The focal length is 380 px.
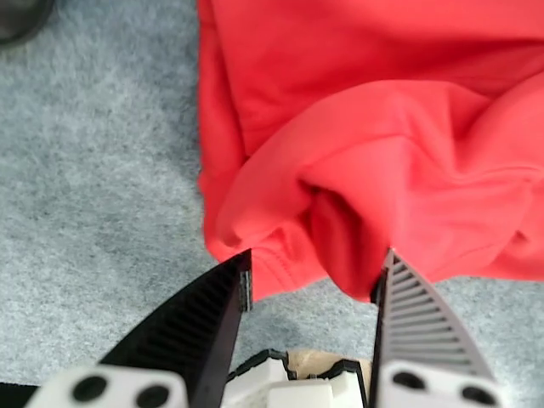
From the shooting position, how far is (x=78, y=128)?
0.169 m

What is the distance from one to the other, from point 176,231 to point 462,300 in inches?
6.79

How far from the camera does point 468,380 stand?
2.89 inches

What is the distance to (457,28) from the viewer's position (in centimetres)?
13.7

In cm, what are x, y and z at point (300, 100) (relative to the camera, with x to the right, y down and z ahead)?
(1.1, -4.1, 15.3)

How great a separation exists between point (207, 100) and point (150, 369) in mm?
107

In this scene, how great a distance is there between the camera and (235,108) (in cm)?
15.4

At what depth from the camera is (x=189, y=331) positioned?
9.2 centimetres

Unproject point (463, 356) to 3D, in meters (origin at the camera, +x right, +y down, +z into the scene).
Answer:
(0.040, 0.031, 0.080)

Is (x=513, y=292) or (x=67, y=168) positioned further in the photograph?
(x=513, y=292)

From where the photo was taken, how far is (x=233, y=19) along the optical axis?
0.135m

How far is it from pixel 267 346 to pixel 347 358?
2.32 inches

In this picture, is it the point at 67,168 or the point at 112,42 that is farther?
the point at 67,168

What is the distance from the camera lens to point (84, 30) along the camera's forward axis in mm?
146

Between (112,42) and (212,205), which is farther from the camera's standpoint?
(212,205)

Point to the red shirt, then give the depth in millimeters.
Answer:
(383, 127), 131 millimeters

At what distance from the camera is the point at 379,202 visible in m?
0.130
